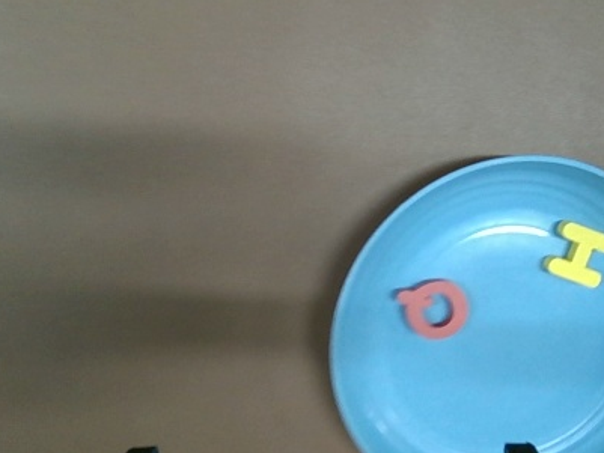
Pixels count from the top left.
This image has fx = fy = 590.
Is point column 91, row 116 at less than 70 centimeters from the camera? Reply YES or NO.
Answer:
YES.
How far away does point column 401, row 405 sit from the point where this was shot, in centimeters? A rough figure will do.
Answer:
~31 centimeters.
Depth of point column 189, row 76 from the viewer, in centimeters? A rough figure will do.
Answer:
~29 centimeters.
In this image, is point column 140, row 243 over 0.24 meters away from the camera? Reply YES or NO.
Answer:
YES.
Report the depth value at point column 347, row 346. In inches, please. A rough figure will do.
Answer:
~12 inches.
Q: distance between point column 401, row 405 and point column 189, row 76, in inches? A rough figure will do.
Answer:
~8 inches.
